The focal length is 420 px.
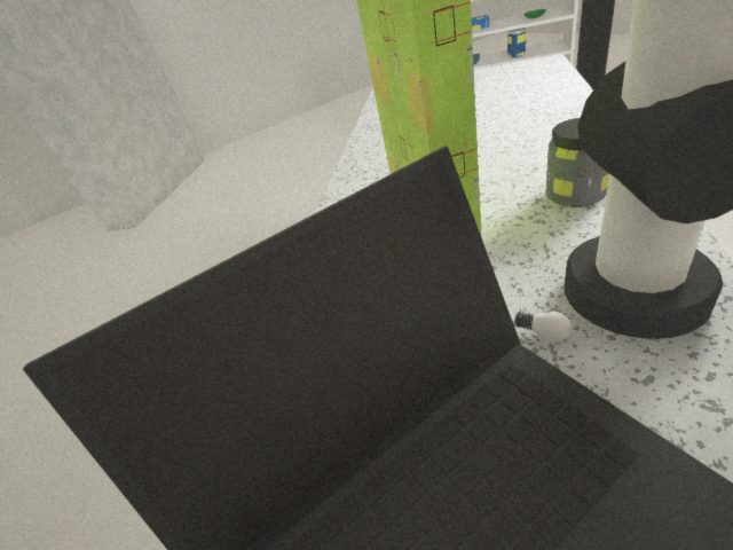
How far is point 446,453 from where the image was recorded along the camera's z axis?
0.318 m

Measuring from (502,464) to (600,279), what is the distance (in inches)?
7.96

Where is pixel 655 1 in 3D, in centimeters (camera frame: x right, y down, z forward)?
(17.6, -16.6, 25.3)

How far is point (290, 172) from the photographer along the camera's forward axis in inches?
95.54

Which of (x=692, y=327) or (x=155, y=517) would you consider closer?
(x=155, y=517)

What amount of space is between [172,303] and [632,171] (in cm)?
32.1

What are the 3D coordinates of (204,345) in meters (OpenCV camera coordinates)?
(-0.103, 0.045, 0.263)

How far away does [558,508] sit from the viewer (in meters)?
0.274

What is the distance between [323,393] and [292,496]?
76mm

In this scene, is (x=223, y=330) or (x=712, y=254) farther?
(x=712, y=254)

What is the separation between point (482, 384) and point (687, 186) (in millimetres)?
209

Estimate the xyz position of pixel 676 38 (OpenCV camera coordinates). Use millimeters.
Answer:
(188, -144, 253)

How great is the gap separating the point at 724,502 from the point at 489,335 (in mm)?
180

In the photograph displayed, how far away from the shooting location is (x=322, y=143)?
268.1 cm

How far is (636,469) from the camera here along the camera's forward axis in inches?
11.14

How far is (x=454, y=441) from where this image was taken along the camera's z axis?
32.4 centimetres

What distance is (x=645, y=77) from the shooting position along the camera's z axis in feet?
0.913

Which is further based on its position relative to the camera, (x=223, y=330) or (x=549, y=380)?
(x=549, y=380)

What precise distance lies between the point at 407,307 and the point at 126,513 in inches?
41.95

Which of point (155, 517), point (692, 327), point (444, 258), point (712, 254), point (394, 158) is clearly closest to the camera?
point (155, 517)

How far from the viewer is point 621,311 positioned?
363 millimetres

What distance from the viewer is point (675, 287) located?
365 millimetres

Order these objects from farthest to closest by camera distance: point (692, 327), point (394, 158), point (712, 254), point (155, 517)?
point (394, 158) → point (712, 254) → point (692, 327) → point (155, 517)
